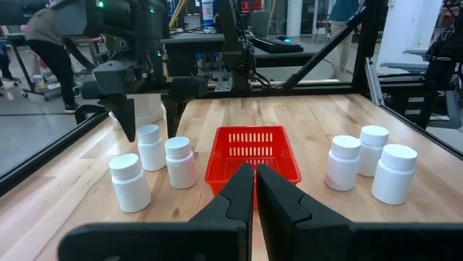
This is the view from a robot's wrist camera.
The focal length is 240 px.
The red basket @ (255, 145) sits 25 cm from the gripper's fingertips.
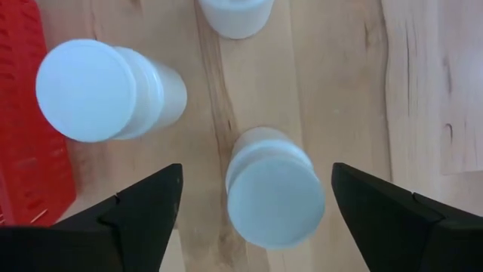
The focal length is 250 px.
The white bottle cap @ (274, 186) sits 2 cm from the gripper's fingertips.
